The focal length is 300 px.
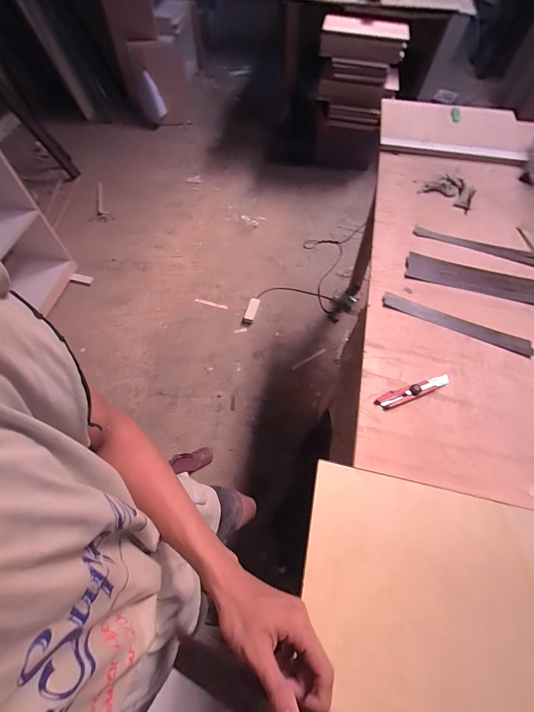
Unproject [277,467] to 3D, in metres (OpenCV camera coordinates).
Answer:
(0.043, 0.509, 1.332)

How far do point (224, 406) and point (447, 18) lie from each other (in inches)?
90.31

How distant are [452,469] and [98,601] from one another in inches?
23.33

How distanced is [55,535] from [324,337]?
1.575m

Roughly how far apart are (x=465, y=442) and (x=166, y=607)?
588 mm

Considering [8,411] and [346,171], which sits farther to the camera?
[346,171]

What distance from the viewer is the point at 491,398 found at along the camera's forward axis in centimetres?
63.9

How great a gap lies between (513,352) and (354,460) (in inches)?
18.00

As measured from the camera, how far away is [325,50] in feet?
5.591

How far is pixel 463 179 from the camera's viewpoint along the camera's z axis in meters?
0.989

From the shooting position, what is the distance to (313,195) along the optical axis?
2323 mm

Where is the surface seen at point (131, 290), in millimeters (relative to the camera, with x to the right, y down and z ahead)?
(-817, -383, 1779)

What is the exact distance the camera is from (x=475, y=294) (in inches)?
30.36

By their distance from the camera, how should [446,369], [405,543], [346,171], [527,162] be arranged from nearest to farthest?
[405,543], [446,369], [527,162], [346,171]

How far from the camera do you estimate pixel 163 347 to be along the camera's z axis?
63.95 inches

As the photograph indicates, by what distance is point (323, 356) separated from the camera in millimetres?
1623

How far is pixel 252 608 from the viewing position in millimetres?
278

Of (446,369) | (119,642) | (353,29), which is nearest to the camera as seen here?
(119,642)

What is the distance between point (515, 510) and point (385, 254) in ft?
2.077

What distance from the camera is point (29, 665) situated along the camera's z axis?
0.580 ft

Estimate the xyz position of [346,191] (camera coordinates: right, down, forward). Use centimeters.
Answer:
(58.3, -121.8, 233.7)

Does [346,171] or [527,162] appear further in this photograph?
[346,171]

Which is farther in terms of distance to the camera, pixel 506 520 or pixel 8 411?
pixel 506 520
